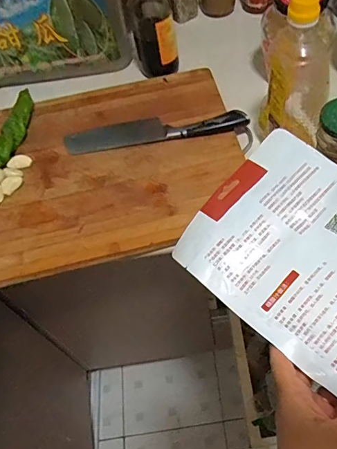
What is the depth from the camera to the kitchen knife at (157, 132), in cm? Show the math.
Edge pixels: (65, 137), (250, 134)
True size across the view ≈ 29.1 cm
Size in the image = √((250 − 65)² + (137 − 134)²) = 185 px
Focal length ≈ 400 px
Depth = focal length × true size ÷ size in the image = 400 × 29.1 ÷ 185 = 62.9 cm
